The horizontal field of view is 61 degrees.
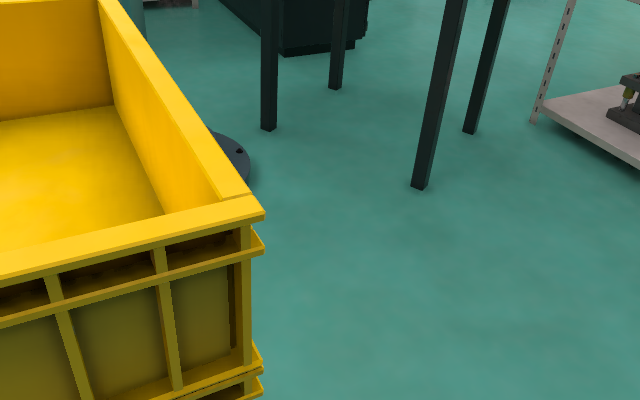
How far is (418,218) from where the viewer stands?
1805 millimetres

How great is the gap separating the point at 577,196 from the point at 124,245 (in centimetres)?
204.9

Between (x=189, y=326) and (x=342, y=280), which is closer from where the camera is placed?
(x=189, y=326)

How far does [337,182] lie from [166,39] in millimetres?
1580

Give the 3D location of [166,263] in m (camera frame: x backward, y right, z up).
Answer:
(-0.196, -0.055, -0.023)

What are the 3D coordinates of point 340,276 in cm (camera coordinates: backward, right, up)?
(-155.8, 5.8, -21.7)

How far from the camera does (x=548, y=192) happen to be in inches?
78.13

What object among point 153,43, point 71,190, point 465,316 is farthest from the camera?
point 153,43

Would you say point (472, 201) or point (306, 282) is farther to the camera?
point (472, 201)

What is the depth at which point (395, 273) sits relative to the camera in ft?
5.193

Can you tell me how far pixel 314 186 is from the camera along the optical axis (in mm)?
1917

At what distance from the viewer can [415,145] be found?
2.201m

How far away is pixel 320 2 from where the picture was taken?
9.057 ft

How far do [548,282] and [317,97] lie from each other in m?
1.336

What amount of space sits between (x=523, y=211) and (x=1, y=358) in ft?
6.122

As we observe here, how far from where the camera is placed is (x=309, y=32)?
2.825 m

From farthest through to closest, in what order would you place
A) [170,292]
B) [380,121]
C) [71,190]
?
[380,121] → [71,190] → [170,292]

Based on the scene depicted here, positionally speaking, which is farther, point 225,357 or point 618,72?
point 618,72

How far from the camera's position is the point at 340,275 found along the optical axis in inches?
61.46

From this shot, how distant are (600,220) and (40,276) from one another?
1.986m

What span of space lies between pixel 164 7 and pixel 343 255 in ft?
8.105

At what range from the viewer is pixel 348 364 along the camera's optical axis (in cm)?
131.3

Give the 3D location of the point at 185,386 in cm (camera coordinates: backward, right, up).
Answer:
(-24.1, -5.9, -8.2)
